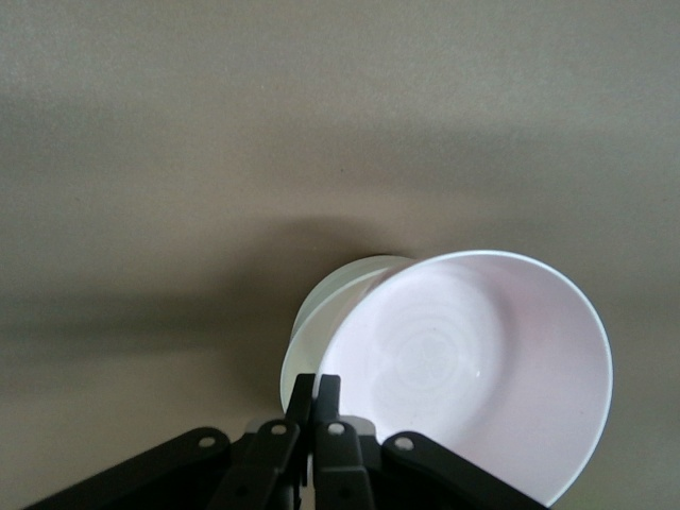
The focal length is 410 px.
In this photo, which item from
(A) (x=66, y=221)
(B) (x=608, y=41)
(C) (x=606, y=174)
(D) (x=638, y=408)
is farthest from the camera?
(D) (x=638, y=408)

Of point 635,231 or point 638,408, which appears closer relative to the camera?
point 635,231

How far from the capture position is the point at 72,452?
21.5cm

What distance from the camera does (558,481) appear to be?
0.16 m

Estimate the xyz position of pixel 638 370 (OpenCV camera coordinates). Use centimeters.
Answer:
(21.1, 7.9, 29.2)

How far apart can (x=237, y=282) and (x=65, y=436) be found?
0.12 m

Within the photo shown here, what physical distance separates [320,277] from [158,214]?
84mm

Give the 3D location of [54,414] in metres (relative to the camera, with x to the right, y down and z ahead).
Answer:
(-0.147, 0.079, 0.207)

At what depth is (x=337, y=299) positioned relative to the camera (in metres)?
0.20

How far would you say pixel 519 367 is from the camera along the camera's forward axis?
188mm

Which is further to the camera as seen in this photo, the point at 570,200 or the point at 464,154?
the point at 570,200

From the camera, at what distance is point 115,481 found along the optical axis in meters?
0.10

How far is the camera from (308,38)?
18.0 cm

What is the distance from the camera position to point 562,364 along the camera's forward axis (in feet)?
0.57

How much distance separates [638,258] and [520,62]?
153 mm

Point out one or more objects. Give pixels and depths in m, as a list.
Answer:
- pink bowl (468, 373): 0.199 m
- small round white plastic bowl (319, 318): 0.196 m

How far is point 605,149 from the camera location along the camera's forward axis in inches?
9.14

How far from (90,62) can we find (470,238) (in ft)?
0.65
